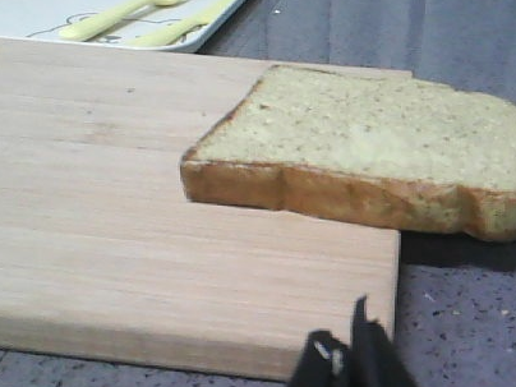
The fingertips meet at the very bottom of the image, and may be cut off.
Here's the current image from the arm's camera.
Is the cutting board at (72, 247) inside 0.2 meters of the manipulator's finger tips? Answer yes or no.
yes
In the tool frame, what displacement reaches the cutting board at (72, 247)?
left: 0.095 meters, then down: 0.020 meters, then forward: 0.101 meters
